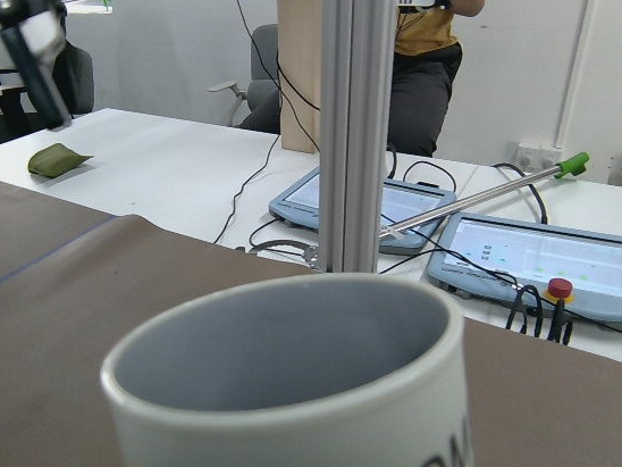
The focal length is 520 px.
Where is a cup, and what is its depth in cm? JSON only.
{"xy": [318, 384], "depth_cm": 16.4}
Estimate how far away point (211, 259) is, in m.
0.69
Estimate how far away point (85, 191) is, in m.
1.15
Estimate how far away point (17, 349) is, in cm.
55.1
